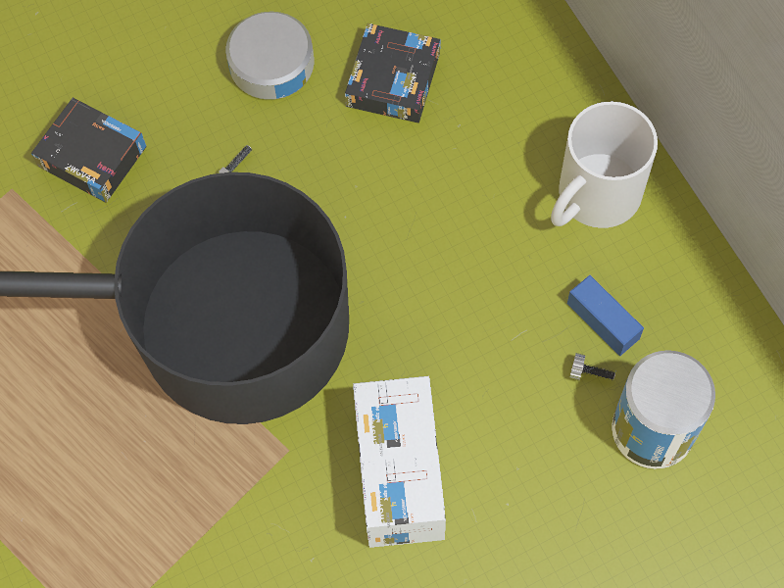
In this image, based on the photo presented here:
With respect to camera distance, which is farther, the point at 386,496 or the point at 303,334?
the point at 303,334

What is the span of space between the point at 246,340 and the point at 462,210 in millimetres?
242

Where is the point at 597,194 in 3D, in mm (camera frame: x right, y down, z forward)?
(187, -91, 1356)

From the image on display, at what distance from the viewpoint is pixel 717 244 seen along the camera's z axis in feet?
4.617

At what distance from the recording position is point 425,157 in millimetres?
1449

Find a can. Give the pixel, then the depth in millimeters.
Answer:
[662, 409], 1231 millimeters

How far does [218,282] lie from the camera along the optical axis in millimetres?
1398

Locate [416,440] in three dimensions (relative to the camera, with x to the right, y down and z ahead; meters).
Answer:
(0.021, 0.124, 1.263)

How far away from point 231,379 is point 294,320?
0.080m

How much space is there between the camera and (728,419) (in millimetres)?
1341

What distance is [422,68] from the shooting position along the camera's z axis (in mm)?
1457

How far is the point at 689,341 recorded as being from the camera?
1.370m

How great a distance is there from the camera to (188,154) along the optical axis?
1456mm

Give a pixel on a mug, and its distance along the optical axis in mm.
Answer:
(606, 153), 1440 mm

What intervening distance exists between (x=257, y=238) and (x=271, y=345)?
11.0 centimetres

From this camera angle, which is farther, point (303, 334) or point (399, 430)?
point (303, 334)

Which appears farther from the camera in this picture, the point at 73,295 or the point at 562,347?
the point at 562,347

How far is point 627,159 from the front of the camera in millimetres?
1430

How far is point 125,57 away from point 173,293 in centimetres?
26.8
